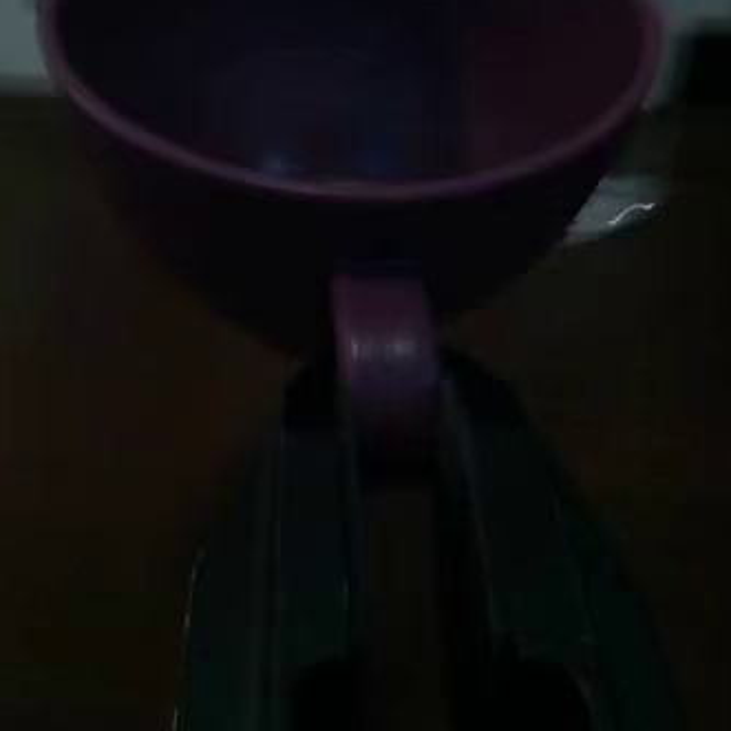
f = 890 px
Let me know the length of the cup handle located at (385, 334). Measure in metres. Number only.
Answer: 0.023
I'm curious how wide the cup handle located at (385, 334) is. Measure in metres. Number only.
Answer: 0.010
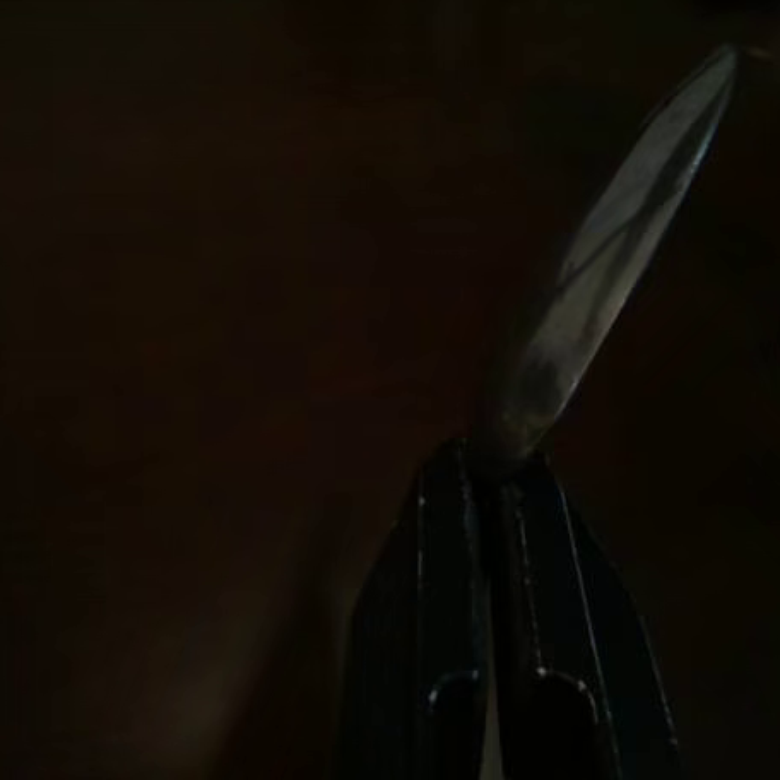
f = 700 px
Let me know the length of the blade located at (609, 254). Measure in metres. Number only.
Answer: 0.060
